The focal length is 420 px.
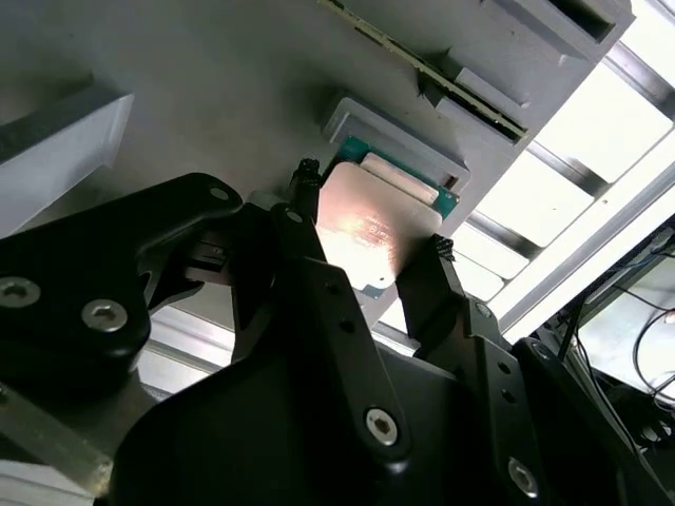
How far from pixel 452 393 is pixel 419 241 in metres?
0.07

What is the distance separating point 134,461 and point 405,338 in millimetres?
198

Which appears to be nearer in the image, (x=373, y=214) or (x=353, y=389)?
(x=353, y=389)

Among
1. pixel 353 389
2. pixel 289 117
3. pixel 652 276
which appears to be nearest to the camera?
pixel 353 389

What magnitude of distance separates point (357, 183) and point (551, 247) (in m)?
0.12

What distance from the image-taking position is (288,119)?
6.32 inches

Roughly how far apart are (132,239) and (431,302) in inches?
3.50

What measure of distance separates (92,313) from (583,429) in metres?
0.10

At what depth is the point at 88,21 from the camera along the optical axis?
0.14 metres

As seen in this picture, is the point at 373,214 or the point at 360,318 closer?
the point at 360,318

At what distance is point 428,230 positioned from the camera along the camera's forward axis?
145 millimetres

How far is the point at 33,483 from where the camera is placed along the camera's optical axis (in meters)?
0.33

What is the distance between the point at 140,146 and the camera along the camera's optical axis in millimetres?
167

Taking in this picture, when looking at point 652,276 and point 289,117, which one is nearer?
point 289,117

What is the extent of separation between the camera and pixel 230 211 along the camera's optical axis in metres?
0.10

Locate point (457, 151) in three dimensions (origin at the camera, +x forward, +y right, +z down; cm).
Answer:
(16.6, 4.8, -4.0)

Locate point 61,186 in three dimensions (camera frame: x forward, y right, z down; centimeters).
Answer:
(13.9, -9.2, -2.2)

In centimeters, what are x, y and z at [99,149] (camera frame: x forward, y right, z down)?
(15.6, -8.9, -3.8)

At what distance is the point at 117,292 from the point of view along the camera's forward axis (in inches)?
2.68

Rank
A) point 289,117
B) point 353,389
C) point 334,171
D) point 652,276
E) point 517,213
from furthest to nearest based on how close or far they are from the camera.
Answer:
point 652,276 > point 517,213 > point 289,117 > point 334,171 > point 353,389

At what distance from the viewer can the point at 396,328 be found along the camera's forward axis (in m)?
0.23

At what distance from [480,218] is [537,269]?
44 mm

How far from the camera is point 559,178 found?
0.592ft
